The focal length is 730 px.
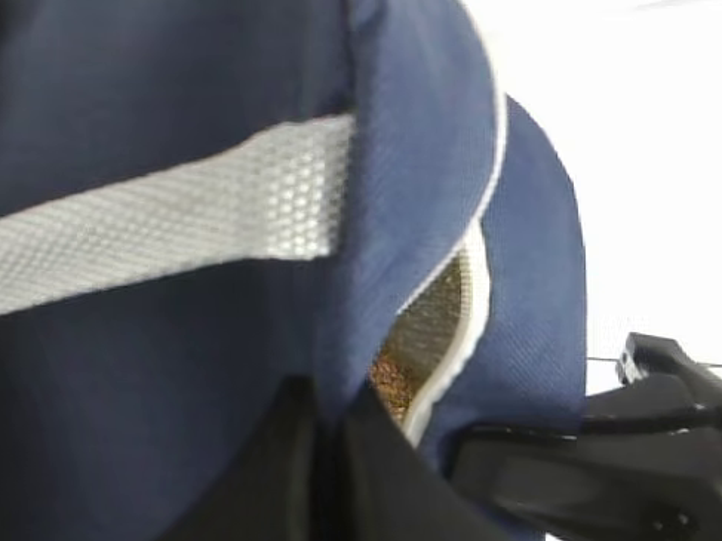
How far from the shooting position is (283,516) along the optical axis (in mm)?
76

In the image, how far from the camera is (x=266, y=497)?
0.08 metres

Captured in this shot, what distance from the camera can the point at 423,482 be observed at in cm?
8.6

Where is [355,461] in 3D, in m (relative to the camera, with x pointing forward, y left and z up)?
(0.090, 0.001, -0.024)

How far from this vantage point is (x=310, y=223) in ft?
0.34

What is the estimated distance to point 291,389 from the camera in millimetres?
111

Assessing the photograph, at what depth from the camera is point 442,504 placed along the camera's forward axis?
0.267 ft

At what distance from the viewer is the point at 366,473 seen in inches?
3.43

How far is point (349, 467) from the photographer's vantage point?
0.09m

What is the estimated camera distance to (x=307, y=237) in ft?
0.34

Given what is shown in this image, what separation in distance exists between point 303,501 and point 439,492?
0.02 m

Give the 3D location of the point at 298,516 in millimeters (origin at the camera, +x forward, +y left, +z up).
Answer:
(77, 7, -26)

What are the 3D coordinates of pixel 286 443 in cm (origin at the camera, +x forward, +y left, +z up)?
(9.3, 0.9, -2.2)
